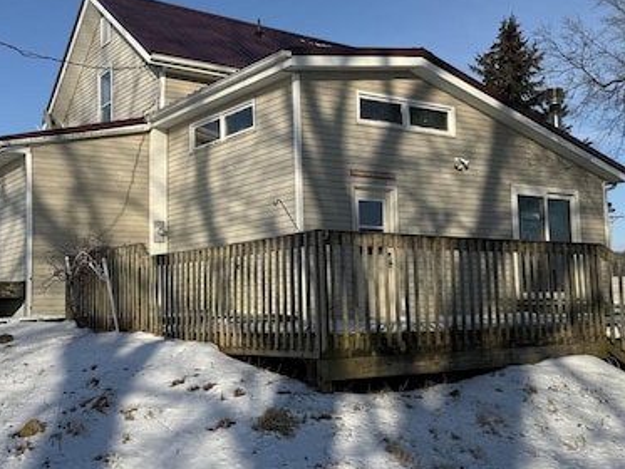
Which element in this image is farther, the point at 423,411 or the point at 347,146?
the point at 347,146

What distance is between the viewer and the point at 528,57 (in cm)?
4036

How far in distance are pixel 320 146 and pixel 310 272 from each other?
519cm

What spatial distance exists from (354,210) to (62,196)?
6.12 m

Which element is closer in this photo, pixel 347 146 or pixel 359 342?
pixel 359 342

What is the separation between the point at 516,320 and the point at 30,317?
9637 millimetres

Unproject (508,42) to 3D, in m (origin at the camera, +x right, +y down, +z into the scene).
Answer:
(9.79, -9.59, 40.69)

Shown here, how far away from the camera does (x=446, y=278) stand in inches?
382

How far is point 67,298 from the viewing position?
44.8ft

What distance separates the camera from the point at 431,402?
339 inches

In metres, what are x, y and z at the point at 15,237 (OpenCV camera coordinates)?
(-6.08, 0.05, 16.62)

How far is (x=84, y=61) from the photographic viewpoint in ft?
75.0

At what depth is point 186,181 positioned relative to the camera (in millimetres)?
16065

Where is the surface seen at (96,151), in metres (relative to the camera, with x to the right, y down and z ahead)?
(-4.38, -1.68, 16.42)

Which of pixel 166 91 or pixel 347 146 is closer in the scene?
pixel 347 146

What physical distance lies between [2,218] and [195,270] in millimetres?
9112

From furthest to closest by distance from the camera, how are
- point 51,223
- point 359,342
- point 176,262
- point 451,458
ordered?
point 51,223 → point 176,262 → point 359,342 → point 451,458

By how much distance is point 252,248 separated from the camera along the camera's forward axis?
9284mm

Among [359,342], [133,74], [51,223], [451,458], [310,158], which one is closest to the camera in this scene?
[451,458]

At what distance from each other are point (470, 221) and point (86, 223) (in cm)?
754

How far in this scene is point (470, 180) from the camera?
15.5 meters

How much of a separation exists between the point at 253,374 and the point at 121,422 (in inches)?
67.8

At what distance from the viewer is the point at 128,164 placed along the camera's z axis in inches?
655
